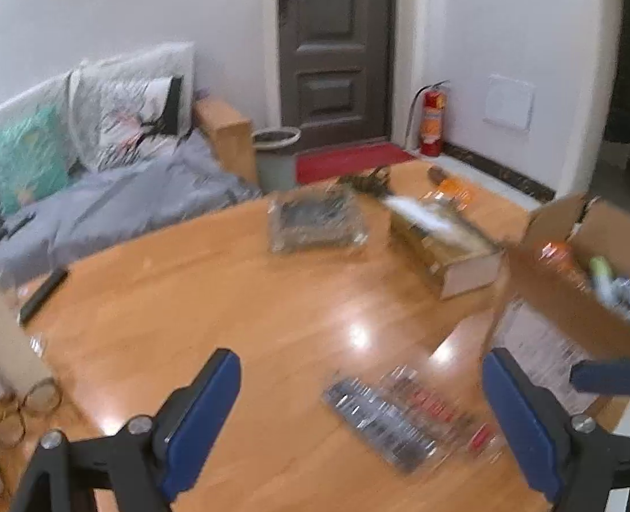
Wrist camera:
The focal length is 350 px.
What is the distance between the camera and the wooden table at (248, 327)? 428mm
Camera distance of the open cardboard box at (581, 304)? 204mm
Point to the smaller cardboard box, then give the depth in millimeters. (444, 241), 436mm
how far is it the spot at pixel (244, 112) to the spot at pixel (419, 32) 1247mm
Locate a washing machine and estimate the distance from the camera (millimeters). I don't see a washing machine.
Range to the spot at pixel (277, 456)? 288mm
